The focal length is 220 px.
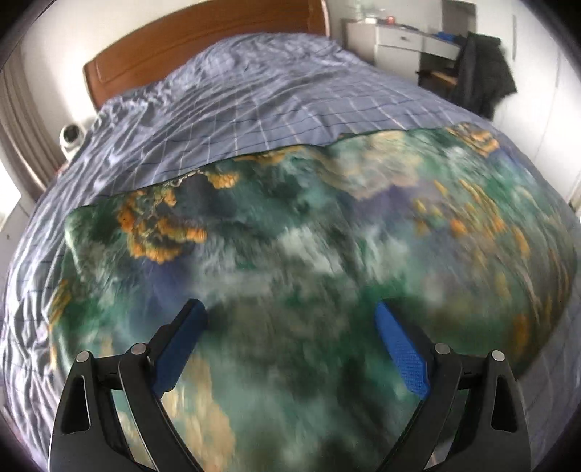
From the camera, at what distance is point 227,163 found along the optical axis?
16.4cm

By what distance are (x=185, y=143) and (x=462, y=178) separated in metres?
0.416

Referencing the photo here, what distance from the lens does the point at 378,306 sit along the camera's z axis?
0.099m

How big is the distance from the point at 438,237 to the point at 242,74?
3.546 ft

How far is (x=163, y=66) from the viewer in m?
0.975

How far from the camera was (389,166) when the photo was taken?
15.9 cm

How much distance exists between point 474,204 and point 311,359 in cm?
16.1

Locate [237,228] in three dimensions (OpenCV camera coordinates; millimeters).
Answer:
(-32, -8, 137)

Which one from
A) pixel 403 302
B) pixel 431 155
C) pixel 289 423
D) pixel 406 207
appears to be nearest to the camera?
pixel 289 423

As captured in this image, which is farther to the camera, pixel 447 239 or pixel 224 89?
pixel 224 89

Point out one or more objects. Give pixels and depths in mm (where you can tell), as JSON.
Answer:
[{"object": "wooden headboard", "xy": [189, 47]}, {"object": "blue checked bedcover", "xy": [254, 98], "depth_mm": 494}, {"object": "green-and-orange printed cloth", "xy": [309, 254], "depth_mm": 124}]

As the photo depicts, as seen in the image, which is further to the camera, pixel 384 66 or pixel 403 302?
pixel 384 66

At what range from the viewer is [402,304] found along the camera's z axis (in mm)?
101

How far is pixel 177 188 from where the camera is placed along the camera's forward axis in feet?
0.530

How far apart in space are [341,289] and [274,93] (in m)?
0.562

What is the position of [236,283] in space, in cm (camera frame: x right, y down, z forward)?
(-2.8, 2.2, 11.9)

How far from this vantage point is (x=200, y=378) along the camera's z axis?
0.297ft

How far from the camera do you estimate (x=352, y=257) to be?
123 millimetres
